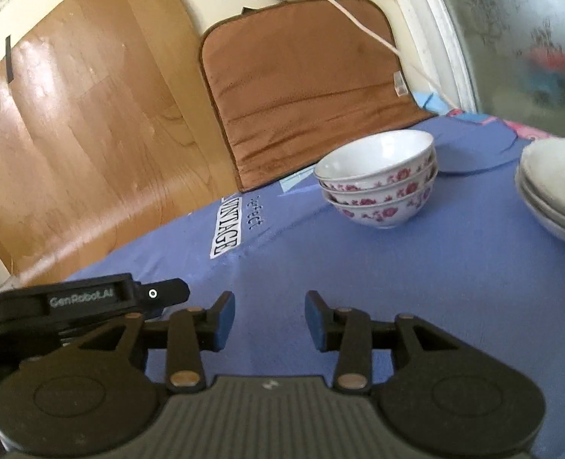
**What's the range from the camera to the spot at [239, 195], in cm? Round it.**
It's about 45 cm away.

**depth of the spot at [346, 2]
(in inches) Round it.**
Somewhere near 16 in.

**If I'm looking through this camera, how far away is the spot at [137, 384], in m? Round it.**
About 0.05 m from the camera.

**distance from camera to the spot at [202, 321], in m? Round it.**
Its depth is about 0.09 m.

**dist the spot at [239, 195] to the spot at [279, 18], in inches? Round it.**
Looks like 13 in.

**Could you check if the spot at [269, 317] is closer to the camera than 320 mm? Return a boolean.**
true

